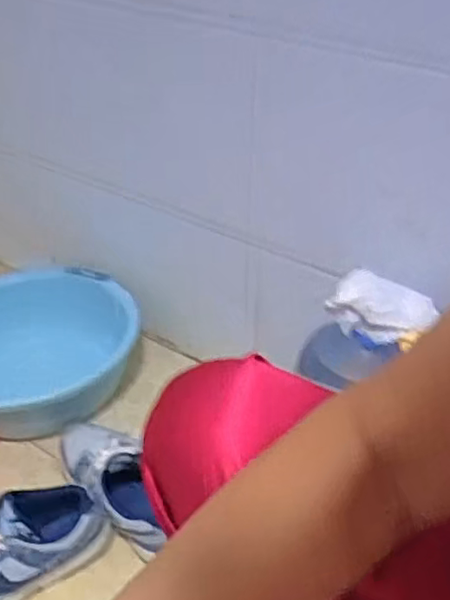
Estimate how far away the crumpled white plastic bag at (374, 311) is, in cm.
72.6
